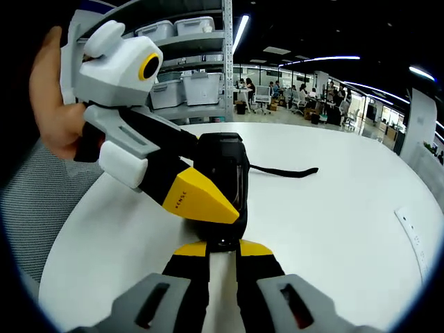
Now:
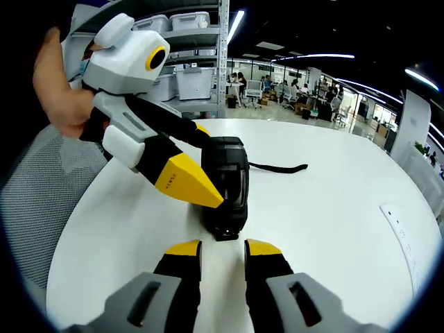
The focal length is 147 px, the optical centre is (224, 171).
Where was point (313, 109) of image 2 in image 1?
[322, 113]
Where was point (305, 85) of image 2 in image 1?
[313, 89]
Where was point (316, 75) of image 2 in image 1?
[324, 78]
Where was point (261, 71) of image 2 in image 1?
[269, 76]
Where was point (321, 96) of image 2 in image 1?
[330, 100]
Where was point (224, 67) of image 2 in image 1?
[231, 72]
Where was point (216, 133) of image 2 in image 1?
hidden
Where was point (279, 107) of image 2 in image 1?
[289, 113]
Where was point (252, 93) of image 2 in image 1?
[261, 98]
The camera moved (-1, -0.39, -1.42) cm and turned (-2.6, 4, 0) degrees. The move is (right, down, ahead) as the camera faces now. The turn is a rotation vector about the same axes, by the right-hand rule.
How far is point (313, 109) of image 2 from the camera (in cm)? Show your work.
In image 1: (322, 113)
Lens distortion: too large to triangulate
Depth ≈ 373.9 cm
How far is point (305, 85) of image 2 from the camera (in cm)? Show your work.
In image 1: (313, 89)
Lens distortion: too large to triangulate
Depth ≈ 435.8 cm
